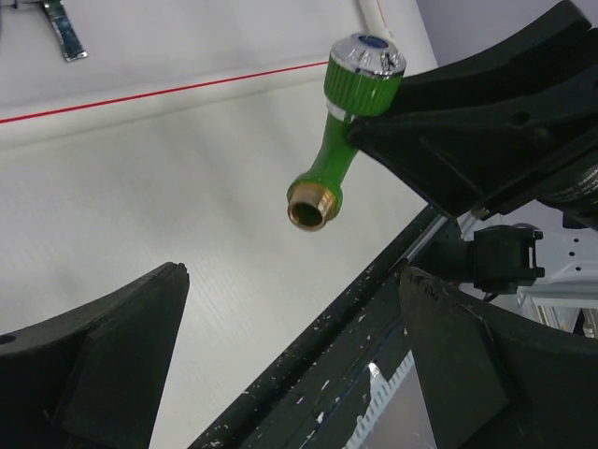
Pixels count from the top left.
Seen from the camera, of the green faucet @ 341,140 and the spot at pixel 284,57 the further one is the spot at pixel 284,57.
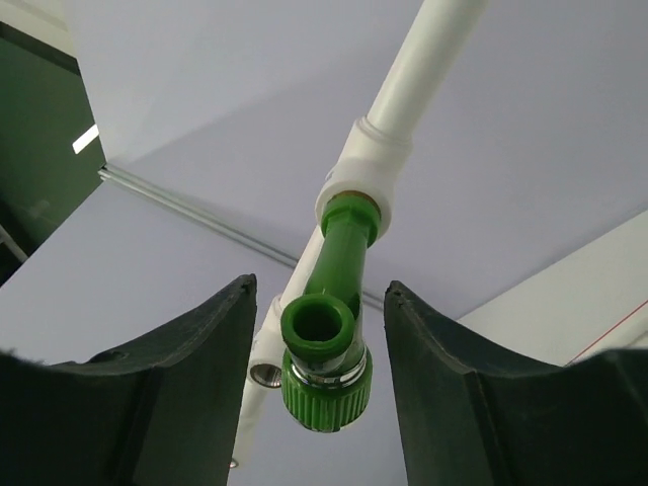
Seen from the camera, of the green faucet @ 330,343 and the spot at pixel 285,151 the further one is the spot at pixel 285,151.
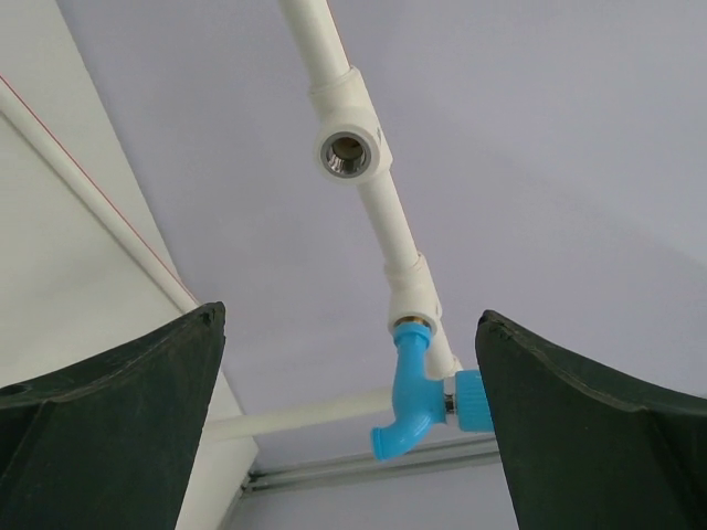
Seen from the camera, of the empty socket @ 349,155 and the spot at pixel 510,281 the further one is the spot at pixel 510,281.
